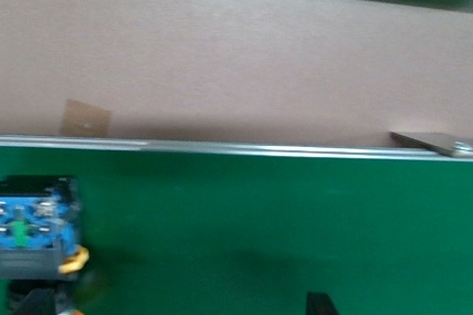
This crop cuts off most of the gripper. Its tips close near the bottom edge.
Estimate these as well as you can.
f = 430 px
To reach the button at (28,234), the hand has to go left.
The gripper-frame vertical offset from the gripper line to the button at (28,234) comes out to 2.2 cm up.
Along where the gripper points, the separation between its tips and the button at (28,234) is 1.7 cm.
